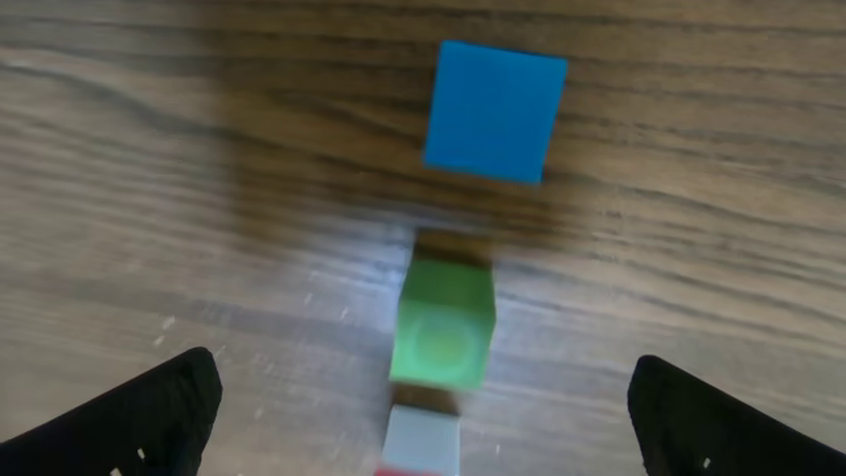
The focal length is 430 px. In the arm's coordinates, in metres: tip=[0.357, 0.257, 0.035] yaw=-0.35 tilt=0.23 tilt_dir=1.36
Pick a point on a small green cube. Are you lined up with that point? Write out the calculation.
Small green cube: pixel (446, 324)
Spot straight below the gripper: (431, 331)
Gap right in the picture ≈ 0.004 m
Gap up in the picture ≈ 0.001 m
Picture right, in the arm's axes = (cos(yaw), sin(yaw)) = (cos(-0.35), sin(-0.35)) = (0.939, -0.343)
Picture up, in the arm's axes = (-sin(yaw), cos(yaw)) = (0.343, 0.939)
Move = gap right × picture right + gap up × picture up = 0.004 × (0.939, -0.343) + 0.001 × (0.343, 0.939) = (0.004, 0.000) m
New position = tip + move = (0.357, 0.257) + (0.004, 0.000) = (0.361, 0.257) m
Length of the move = √(0.004² + 0.000²) = 0.004 m
Lined up (within 0.02 m)? 0.004 < 0.02, so yes
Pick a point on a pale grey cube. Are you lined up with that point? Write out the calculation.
Pale grey cube: pixel (423, 440)
Spot straight below the gripper: (431, 331)
Gap right in the picture ≈ -0.005 m
Gap up in the picture ≈ -0.055 m
Picture right, in the arm's axes = (cos(yaw), sin(yaw)) = (cos(-0.35), sin(-0.35)) = (0.939, -0.343)
Picture up, in the arm's axes = (-sin(yaw), cos(yaw)) = (0.343, 0.939)
Move = gap right × picture right + gap up × picture up = -0.005 × (0.939, -0.343) + (-0.055) × (0.343, 0.939) = (-0.024, -0.050) m
New position = tip + move = (0.357, 0.257) + (-0.024, -0.050) = (0.333, 0.207) m
Length of the move = √((-0.024)² + (-0.050)²) = 0.055 m
Lined up (within 0.02 m)? 0.055 ≥ 0.02, so no
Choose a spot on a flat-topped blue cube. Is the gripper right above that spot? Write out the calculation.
Flat-topped blue cube: pixel (496, 109)
Spot straight below the gripper: (431, 331)
Gap right in the picture ≈ 0.015 m
Gap up in the picture ≈ 0.055 m
Picture right, in the arm's axes = (cos(yaw), sin(yaw)) = (cos(-0.35), sin(-0.35)) = (0.939, -0.343)
Picture up, in the arm's axes = (-sin(yaw), cos(yaw)) = (0.343, 0.939)
Move = gap right × picture right + gap up × picture up = 0.015 × (0.939, -0.343) + 0.055 × (0.343, 0.939) = (0.033, 0.046) m
New position = tip + move = (0.357, 0.257) + (0.033, 0.046) = (0.390, 0.303) m
Length of the move = √(0.033² + 0.046²) = 0.057 m
Lined up (within 0.02 m)? 0.057 ≥ 0.02, so no
